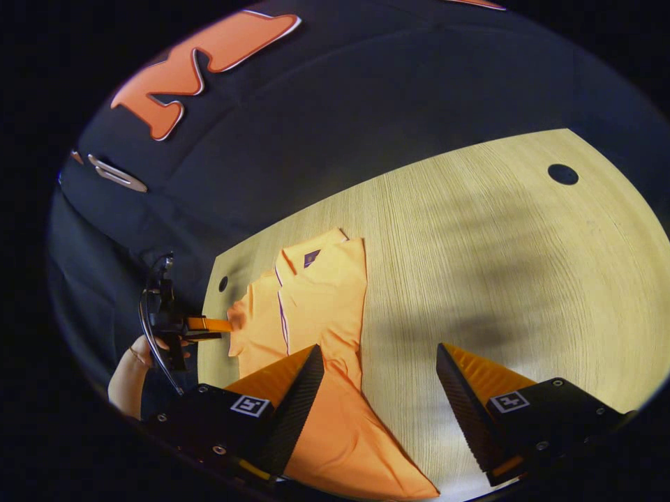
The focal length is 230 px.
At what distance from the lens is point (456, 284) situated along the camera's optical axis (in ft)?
0.761

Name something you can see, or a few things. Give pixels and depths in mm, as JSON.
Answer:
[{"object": "wooden table", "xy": [518, 278], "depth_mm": 185}, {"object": "orange shirt", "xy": [316, 307], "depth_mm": 335}]

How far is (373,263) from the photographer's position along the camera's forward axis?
1.066ft

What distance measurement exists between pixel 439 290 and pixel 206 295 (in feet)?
2.405

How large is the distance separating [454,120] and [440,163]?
0.098 meters

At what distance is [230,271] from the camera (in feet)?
2.037

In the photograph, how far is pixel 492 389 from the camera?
0.065 metres

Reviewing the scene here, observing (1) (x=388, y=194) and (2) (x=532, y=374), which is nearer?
(2) (x=532, y=374)

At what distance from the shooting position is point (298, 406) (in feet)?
0.283

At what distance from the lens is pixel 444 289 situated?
23.8 centimetres

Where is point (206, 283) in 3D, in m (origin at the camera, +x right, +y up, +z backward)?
(-0.562, -0.149, -0.848)

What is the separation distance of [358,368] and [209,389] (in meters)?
0.217

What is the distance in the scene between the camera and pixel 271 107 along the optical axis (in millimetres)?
268

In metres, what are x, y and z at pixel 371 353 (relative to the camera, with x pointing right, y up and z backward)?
(0.041, -0.146, -0.251)

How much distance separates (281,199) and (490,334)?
1.590 ft

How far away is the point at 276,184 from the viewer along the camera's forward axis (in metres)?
0.448

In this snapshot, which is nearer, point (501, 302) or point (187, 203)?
point (501, 302)

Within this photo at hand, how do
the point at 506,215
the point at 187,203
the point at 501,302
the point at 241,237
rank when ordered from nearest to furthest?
the point at 501,302 → the point at 506,215 → the point at 187,203 → the point at 241,237
